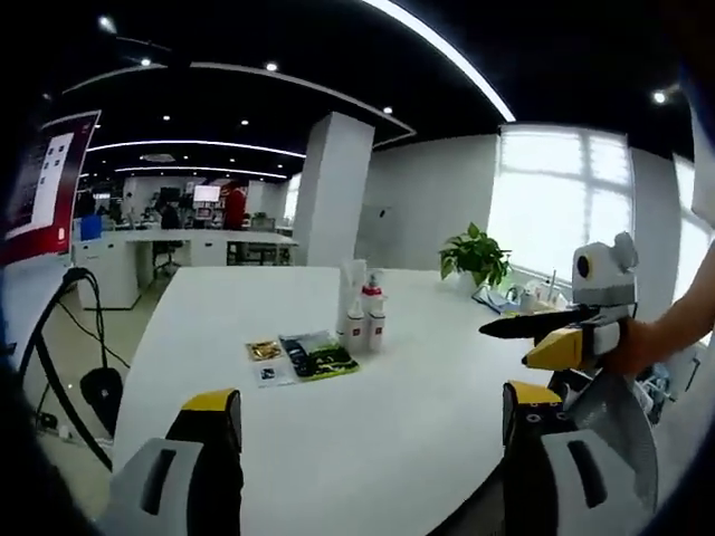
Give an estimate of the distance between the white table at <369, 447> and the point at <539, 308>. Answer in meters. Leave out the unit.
0.955
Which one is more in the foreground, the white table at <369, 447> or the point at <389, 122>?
white table at <369, 447>
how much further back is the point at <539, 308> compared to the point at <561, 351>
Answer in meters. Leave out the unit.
0.708
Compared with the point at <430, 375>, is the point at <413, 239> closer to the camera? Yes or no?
no
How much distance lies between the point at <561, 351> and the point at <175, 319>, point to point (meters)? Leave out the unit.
0.673
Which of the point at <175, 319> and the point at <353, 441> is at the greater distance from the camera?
point at <175, 319>
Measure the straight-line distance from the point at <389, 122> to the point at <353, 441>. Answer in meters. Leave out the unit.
3.685
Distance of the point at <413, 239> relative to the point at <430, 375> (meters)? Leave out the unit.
2.907
